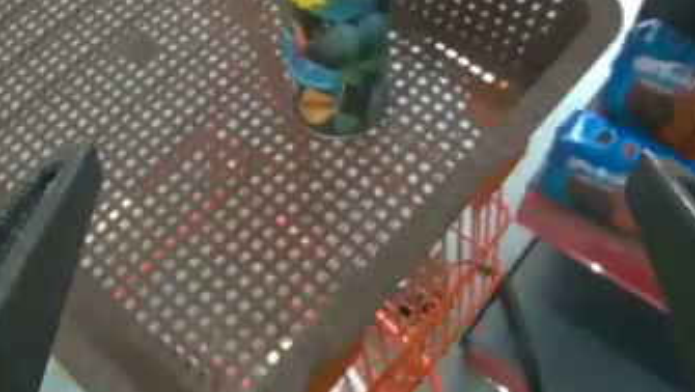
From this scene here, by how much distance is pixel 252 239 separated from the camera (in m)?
0.434

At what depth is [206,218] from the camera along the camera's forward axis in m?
0.442

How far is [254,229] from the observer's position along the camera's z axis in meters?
0.439

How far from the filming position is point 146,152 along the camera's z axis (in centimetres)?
46.4

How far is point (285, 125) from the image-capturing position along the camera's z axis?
1.554 feet

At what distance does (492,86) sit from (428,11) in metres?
0.073

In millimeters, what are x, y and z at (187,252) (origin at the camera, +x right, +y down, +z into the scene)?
(-103, 36, 429)

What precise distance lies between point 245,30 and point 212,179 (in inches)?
5.00

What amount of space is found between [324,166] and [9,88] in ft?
0.794

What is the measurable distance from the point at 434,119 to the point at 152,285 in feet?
0.723

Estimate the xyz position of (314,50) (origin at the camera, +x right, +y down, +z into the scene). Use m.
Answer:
(-0.020, -0.083, 0.390)

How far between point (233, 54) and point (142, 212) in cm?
13.9

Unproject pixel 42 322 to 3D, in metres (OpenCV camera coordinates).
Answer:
(-0.046, 0.019, 0.099)

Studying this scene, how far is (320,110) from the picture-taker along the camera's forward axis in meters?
0.444

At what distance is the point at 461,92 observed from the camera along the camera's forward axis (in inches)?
19.19

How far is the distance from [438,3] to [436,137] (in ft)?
0.335

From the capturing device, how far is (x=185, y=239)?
0.434 metres

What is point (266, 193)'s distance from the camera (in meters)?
0.450
